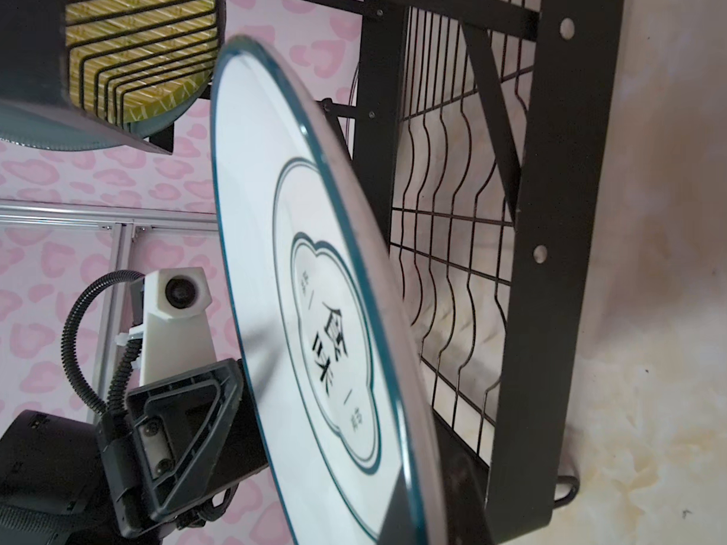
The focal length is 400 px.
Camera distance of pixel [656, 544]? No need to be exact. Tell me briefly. The depth is 7 inches.
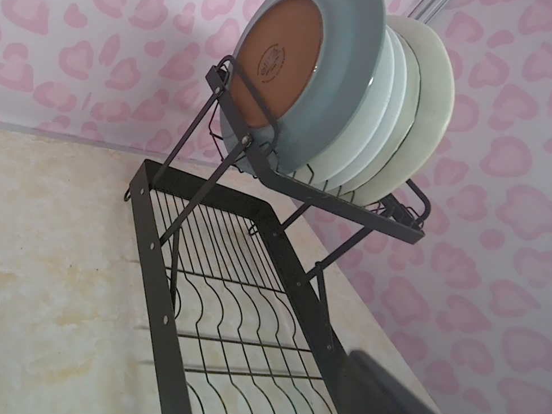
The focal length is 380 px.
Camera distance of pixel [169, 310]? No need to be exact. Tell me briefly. The depth is 16 inches.
